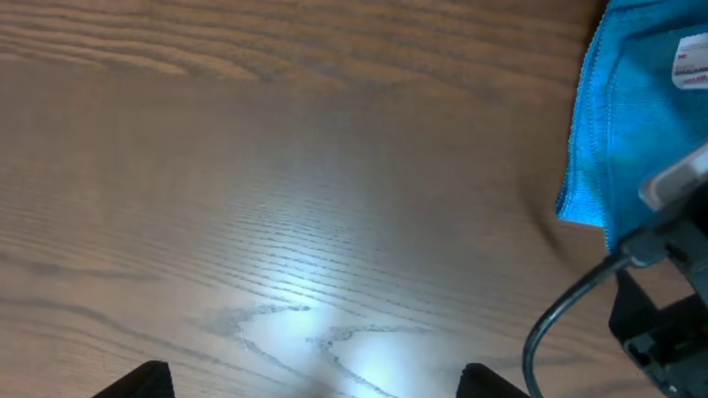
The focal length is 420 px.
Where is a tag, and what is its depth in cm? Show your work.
Pixel: (693, 65)
Edges: (695, 36), (696, 89)
Size in the image = sqrt((696 - 695)**2 + (89 - 36)**2) = 53 px
Physical size ~ 3.1 cm
Depth = focal length * physical size / size in the image = 420 * 3.1 / 53 = 24.6 cm
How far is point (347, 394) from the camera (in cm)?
37.8
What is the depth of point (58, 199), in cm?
39.6
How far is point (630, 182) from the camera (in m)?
0.265
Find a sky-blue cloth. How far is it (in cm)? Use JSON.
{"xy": [645, 121], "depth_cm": 26.2}
